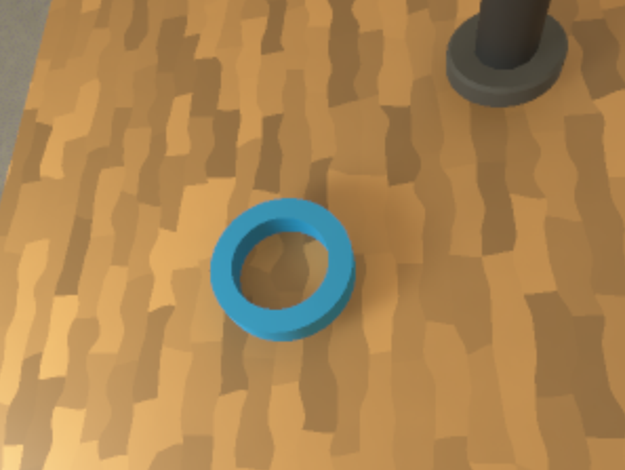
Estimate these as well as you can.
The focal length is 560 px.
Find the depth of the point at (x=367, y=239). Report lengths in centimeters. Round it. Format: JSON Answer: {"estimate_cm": 45}
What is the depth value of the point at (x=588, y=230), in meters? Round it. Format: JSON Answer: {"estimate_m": 0.42}
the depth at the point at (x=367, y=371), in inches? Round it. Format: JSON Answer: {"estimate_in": 16}
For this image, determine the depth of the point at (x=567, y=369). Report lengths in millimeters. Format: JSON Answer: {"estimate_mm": 382}
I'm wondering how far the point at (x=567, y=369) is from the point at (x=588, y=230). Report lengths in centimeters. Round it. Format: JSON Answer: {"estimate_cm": 10}
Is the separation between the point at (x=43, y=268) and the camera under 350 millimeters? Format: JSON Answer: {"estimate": false}
